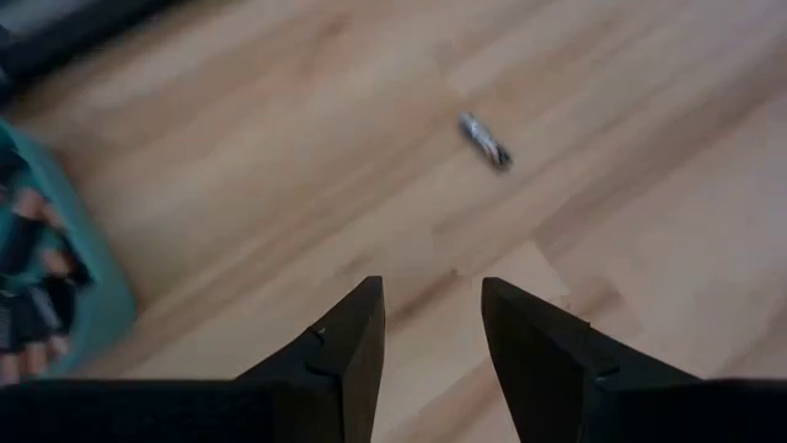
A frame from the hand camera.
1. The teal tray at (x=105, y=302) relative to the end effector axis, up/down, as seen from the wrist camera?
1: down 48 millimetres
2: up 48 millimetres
1
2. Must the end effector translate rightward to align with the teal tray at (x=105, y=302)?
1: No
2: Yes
1
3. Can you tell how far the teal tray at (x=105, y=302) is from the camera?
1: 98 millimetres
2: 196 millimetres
2
